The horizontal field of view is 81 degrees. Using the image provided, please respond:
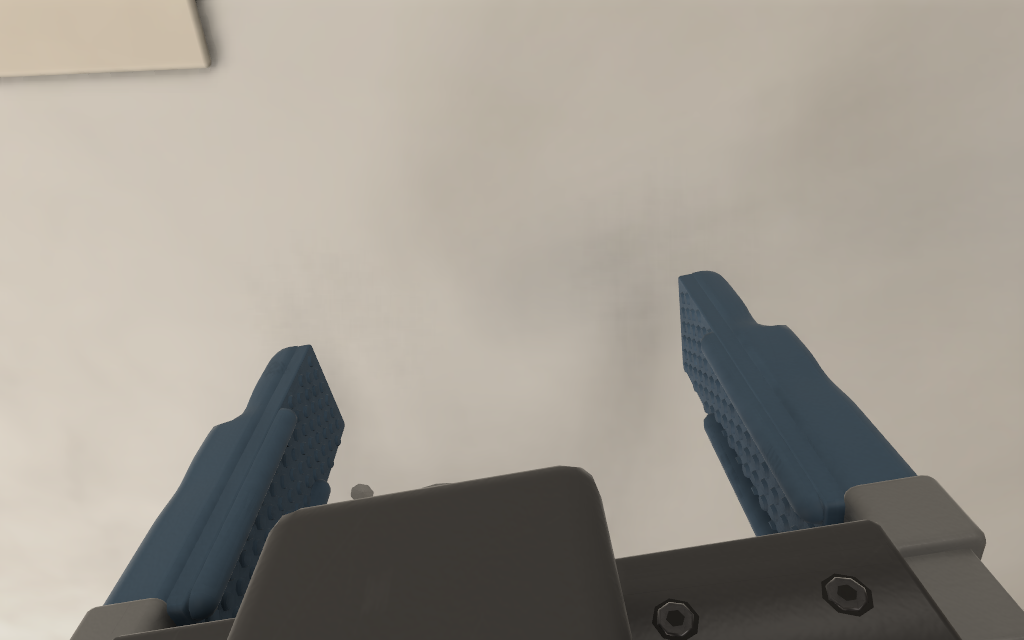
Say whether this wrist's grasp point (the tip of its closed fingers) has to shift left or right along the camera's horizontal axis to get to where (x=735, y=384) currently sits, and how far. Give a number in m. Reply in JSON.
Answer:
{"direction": "right", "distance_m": 0.044}

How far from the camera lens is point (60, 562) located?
244mm

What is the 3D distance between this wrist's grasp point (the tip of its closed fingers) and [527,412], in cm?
6.1

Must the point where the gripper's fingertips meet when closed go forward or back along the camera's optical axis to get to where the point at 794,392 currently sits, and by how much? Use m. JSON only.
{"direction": "back", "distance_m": 0.055}

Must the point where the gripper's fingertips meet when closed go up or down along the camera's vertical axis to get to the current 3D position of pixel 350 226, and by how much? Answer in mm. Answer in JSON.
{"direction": "up", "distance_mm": 37}

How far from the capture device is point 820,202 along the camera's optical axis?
17.7 centimetres

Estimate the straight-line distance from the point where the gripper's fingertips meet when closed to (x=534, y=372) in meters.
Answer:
0.048

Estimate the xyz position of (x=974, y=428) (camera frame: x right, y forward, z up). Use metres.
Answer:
(0.174, 0.224, -0.041)

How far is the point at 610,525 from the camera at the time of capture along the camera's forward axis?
24.4cm

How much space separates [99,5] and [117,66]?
0.53 inches

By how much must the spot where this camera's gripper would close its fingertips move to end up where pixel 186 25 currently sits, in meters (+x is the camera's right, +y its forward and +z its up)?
(-0.077, -0.012, 0.081)

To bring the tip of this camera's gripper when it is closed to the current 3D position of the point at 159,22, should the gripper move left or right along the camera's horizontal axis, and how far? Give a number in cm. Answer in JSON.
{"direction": "left", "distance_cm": 8.3}

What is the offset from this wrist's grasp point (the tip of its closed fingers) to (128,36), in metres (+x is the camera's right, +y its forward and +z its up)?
(-0.092, -0.012, 0.079)

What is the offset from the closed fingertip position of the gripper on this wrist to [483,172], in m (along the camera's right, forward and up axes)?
(-0.005, 0.011, 0.051)

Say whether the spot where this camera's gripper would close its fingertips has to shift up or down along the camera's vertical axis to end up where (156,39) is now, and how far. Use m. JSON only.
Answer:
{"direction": "up", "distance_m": 0.078}

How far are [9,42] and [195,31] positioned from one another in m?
0.046

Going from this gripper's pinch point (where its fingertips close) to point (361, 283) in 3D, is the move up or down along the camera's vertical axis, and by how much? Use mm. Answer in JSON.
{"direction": "up", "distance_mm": 20}

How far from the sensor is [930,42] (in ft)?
0.511

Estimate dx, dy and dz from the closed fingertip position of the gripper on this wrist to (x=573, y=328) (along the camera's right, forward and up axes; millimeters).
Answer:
(23, 38, 6)
